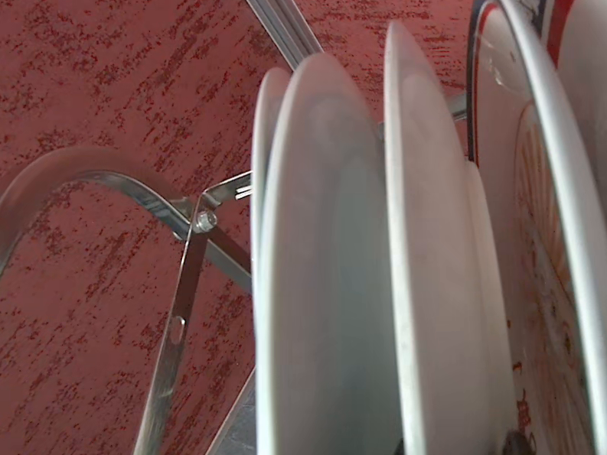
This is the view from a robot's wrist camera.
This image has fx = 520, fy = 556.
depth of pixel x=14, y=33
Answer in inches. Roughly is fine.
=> 19 inches
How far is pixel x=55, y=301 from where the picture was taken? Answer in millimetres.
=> 552 millimetres
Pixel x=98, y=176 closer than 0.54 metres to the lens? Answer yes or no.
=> Yes
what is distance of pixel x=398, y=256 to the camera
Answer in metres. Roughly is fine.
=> 0.08 metres
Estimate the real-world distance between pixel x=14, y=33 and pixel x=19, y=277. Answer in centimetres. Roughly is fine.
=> 19 centimetres
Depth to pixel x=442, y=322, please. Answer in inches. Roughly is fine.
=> 3 inches
